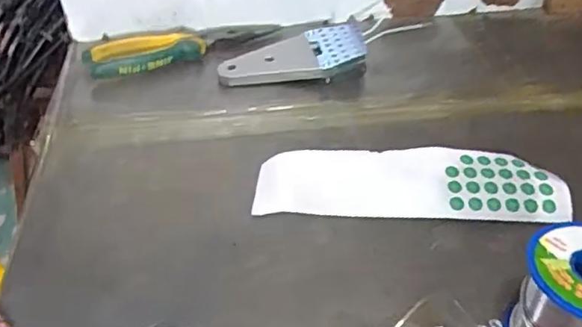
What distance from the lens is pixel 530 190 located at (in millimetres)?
414

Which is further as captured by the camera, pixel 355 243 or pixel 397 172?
pixel 397 172

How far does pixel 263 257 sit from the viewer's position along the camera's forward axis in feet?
1.25

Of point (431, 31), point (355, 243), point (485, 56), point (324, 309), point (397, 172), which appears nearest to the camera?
point (324, 309)

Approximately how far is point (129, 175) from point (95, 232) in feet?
0.20

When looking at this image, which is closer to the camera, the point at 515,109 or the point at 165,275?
the point at 165,275

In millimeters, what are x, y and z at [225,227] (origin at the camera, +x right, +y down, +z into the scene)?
(-44, 43, 403)

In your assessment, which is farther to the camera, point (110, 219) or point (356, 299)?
point (110, 219)

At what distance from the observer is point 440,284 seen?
363mm

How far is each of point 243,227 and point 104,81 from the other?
0.822 feet

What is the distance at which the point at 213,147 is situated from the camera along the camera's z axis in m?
0.48

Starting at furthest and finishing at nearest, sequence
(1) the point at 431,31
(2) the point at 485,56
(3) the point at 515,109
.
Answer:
(1) the point at 431,31 → (2) the point at 485,56 → (3) the point at 515,109

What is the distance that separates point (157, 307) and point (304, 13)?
1.233 ft

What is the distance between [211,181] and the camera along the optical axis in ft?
1.44

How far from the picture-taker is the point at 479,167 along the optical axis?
42.7 cm

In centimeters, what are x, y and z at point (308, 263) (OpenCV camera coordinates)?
(1.1, 6.4, 37.8)

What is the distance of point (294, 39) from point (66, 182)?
25.5 centimetres

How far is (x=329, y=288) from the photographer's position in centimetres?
36.3

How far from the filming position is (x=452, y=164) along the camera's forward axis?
0.43 m

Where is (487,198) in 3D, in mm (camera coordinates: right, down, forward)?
(138, 24, 411)

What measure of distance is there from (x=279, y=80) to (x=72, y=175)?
0.20m

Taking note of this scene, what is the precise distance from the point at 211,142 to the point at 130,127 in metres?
0.07

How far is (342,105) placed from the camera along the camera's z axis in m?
0.52
